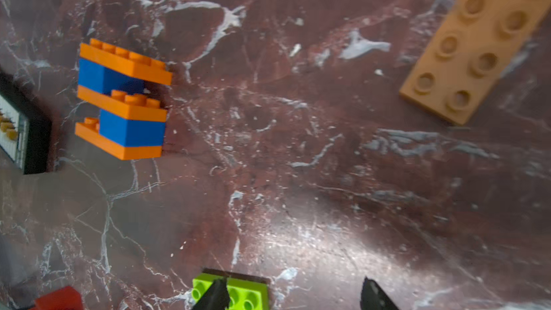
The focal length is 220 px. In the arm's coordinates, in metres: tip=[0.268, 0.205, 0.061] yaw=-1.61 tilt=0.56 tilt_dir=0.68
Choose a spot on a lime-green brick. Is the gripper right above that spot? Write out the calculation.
Lime-green brick: pixel (247, 309)
Going straight down, the gripper lands at: (325, 243)
Error right in the picture ≈ -0.052 m
Error up in the picture ≈ -0.048 m
Picture right, in the arm's axes = (cos(yaw), sin(yaw)) = (cos(-1.61), sin(-1.61)) = (-0.039, -0.999)
Picture up, in the arm's axes = (-sin(yaw), cos(yaw)) = (0.999, -0.039)
Move = error right × picture right + error up × picture up = -0.052 × (-0.039, -0.999) + (-0.048) × (0.999, -0.039) = (-0.046, 0.054) m
Goal = tip + move = (0.268, 0.205) + (-0.046, 0.054) = (0.222, 0.259) m
Distance to move = √((-0.046)² + 0.054²) = 0.071 m
Lined up (within 0.02 m)? 0.071 ≥ 0.02, so no
